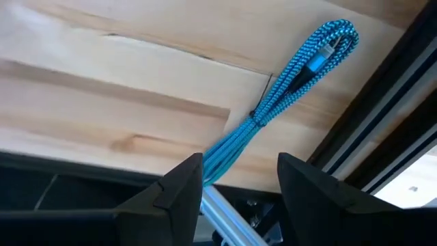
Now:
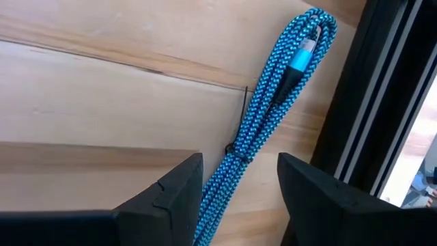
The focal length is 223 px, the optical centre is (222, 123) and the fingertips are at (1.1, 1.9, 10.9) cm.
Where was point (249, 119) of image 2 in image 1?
[268, 98]
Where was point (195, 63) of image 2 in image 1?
[236, 54]
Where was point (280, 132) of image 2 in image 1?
[299, 110]
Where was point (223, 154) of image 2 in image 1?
[247, 115]
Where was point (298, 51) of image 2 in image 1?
[316, 54]
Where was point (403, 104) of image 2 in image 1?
out of view
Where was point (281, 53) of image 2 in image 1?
[303, 54]
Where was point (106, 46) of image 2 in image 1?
[178, 40]
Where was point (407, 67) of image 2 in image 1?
out of view
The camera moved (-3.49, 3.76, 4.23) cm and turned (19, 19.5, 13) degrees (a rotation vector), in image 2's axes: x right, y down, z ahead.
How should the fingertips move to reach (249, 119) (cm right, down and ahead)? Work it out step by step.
Match in image 1: (268, 98)
Lens distortion: small
Corrected for the turn = (268, 98) rotated by (-19, -19.5, -13) degrees = (193, 172)
Disparity in x = 193 - 249 = -56 px
Pixels from centre = 193 - 222 = -29 px
Depth = (focal length × move right - pixels from centre × move ahead) / disparity = (223 × (-3.49) - (-29) × 4.23) / (-56) = (-778.27 - (-122.67)) / (-56) = -655.6 / (-56) = 11.7 cm
Right of the camera = (x - centre x) × depth / focal length = (249 - 222) × 11.7 / 223 = 1.4 cm
Down from the camera = (y - centre y) × depth / focal length = (119 - 123) × 11.7 / 223 = -0.2 cm
From the fingertips = (right, down, depth) - fingertips = (1.4, -0.2, 11.7) - (1.1, 1.9, 10.9) = (0.3, -2.1, 0.8) cm
Would closing now pinch that exact spot? maybe
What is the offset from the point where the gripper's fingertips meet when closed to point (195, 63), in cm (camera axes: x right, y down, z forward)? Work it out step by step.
Match in image 1: (236, 54)
Lens distortion: small
Corrected for the turn = (236, 54) rotated by (-19, -19.5, -13) degrees = (152, 136)
Disparity in y = 136 - 63 = 73 px
Pixels from centre = 136 - 123 = 13 px
Depth = (focal length × move down - pixels from centre × move ahead) / disparity = (223 × 3.76 - 13 × 4.23) / 73 = (838.48 - 54.99) / 73 = 783.49 / 73 = 10.7 cm
Right of the camera = (x - centre x) × depth / focal length = (195 - 222) × 10.7 / 223 = -1.3 cm
Down from the camera = (y - centre y) × depth / focal length = (63 - 123) × 10.7 / 223 = -2.9 cm
From the fingertips = (right, down, depth) - fingertips = (-1.3, -2.9, 10.7) - (1.1, 1.9, 10.9) = (-2.4, -4.8, -0.2) cm
Would closing now pinch that exact spot? no
